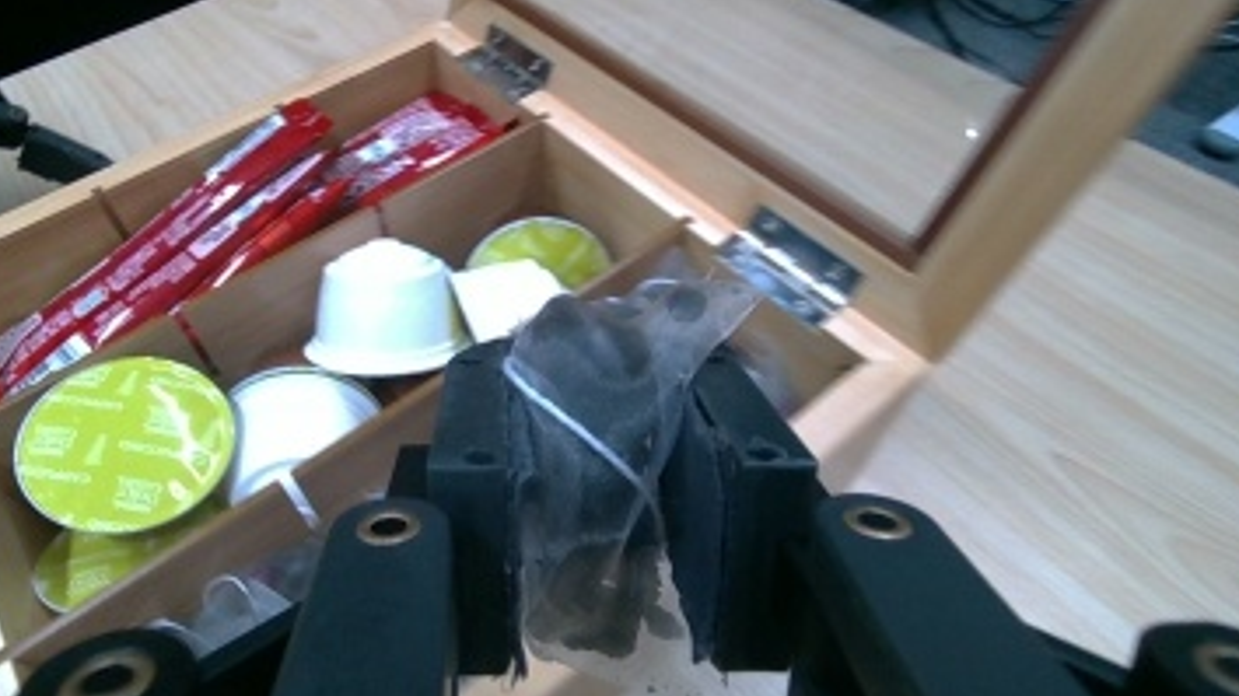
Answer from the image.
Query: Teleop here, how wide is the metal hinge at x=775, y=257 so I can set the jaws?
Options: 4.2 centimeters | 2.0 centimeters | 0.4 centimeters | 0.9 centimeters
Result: 2.0 centimeters
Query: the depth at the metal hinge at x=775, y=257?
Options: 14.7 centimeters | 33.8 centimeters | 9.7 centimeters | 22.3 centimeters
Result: 22.3 centimeters
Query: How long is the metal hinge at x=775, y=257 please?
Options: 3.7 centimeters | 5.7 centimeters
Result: 3.7 centimeters
